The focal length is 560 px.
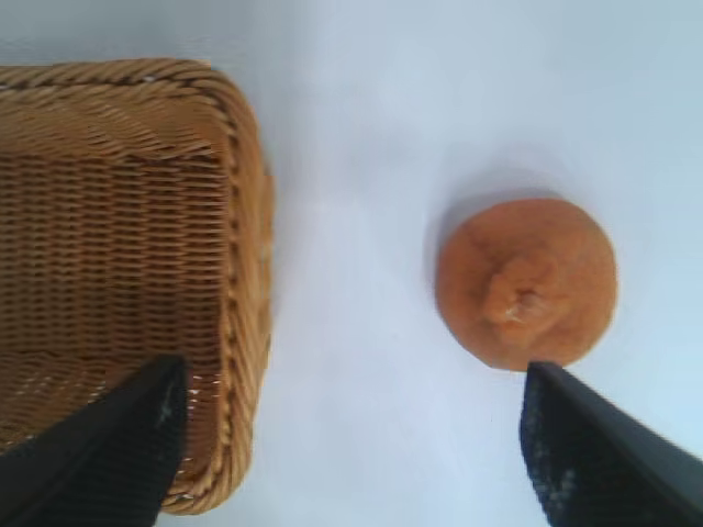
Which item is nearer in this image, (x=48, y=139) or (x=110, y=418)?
(x=110, y=418)

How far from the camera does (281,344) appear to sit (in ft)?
1.070

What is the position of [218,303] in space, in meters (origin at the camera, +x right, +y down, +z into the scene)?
(-0.082, 0.025, 0.313)

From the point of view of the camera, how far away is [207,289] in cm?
31.3

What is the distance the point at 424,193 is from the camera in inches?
11.99

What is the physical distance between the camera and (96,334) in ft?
1.084

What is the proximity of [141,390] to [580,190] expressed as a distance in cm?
25.3

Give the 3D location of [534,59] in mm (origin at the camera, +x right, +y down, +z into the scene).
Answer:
(89, -104, 288)

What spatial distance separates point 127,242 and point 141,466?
0.820ft

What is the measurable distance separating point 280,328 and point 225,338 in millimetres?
102

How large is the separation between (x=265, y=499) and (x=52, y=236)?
0.668ft

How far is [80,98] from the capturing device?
0.238 m

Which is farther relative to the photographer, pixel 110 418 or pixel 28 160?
pixel 28 160

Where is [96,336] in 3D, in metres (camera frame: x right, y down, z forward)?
(-0.160, 0.046, 0.330)

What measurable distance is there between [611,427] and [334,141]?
0.246 m

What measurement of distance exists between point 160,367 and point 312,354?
0.221m

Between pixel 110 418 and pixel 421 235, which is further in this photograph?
pixel 421 235

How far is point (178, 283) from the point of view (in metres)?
0.316

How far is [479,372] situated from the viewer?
1.016 ft

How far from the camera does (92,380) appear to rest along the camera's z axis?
31.9 centimetres

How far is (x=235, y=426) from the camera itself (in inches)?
9.08
